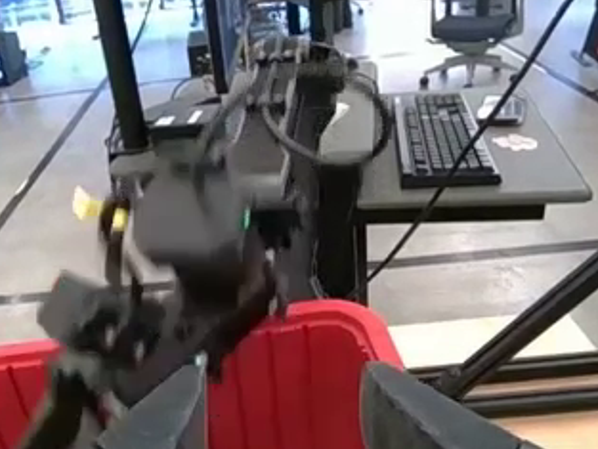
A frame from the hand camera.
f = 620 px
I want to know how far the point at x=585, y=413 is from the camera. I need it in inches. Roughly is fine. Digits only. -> 27
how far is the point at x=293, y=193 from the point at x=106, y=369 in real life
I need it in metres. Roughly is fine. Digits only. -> 0.17
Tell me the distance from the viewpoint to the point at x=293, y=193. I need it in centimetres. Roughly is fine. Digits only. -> 43
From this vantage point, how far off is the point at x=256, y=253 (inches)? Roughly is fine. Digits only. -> 15
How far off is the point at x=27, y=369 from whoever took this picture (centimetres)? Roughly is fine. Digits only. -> 51
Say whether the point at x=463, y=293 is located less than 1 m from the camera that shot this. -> No
